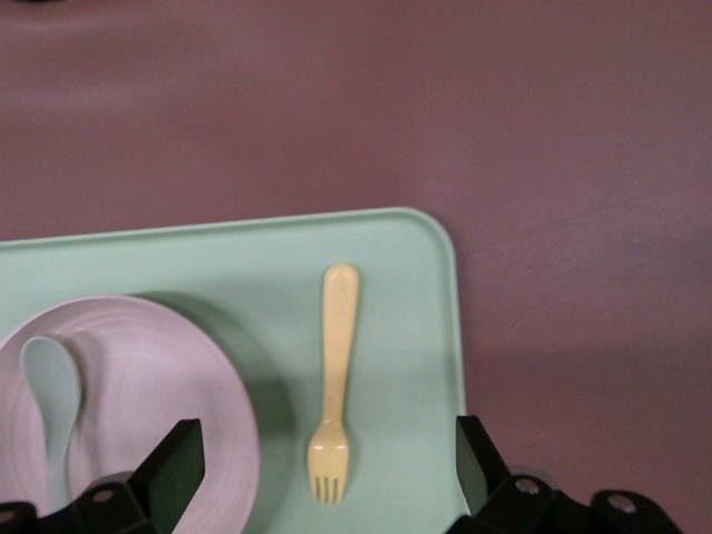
Input: Which is nearer to us in this shot, the tray near (224, 250) or pixel (528, 514)?
Output: Pixel (528, 514).
Input: how far is it the plate near (157, 389) to the tray near (224, 250)
Round it.
Output: Approximately 0.10 m.
Input: Find the distance between pixel (480, 504) and the fork near (336, 373). Round it.
Output: Approximately 0.17 m.
